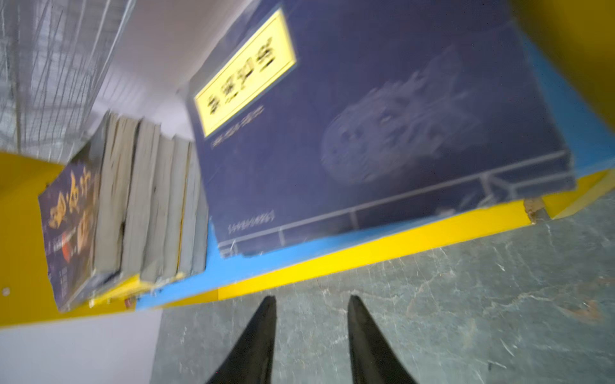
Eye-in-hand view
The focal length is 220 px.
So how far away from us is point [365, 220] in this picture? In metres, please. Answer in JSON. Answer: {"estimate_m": 0.096}
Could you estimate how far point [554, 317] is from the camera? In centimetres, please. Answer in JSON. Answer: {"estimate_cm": 16.1}
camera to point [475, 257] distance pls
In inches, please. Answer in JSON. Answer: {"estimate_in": 7.8}
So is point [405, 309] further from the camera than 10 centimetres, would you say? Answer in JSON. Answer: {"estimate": true}
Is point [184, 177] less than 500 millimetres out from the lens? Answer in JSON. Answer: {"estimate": true}
